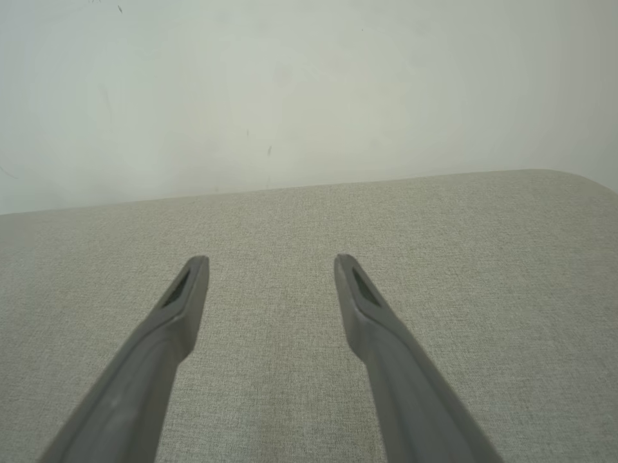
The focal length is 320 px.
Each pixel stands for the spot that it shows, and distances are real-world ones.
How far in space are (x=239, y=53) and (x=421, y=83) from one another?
0.27 meters

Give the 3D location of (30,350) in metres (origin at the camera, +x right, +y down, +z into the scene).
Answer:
(-0.232, 0.100, 0.236)

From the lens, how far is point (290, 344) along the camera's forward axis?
0.23m

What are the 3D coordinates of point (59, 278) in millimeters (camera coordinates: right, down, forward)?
(-259, 50, 302)

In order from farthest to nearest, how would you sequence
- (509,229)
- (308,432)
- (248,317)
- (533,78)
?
(533,78), (509,229), (248,317), (308,432)

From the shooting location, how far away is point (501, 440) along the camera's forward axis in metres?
0.18

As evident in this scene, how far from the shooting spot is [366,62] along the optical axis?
1.519ft

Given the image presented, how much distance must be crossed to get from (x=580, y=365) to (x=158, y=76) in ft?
1.94

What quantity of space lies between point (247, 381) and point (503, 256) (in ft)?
0.78

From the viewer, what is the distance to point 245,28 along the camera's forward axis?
437mm

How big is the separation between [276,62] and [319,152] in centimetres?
15.8

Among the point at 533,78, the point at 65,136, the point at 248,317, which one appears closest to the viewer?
the point at 248,317

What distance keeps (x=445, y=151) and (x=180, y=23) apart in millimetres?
456

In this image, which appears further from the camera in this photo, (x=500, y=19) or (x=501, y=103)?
(x=501, y=103)

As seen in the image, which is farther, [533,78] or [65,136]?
[65,136]

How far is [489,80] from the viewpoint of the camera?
47.5cm

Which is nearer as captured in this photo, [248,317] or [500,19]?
[248,317]

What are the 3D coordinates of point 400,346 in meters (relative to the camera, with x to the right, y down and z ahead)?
(0.021, 0.027, 0.077)

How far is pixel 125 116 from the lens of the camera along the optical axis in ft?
1.69

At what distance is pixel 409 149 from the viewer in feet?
1.77

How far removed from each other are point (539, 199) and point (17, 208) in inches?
37.69

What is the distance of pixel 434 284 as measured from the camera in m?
0.27

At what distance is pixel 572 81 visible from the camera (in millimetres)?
472
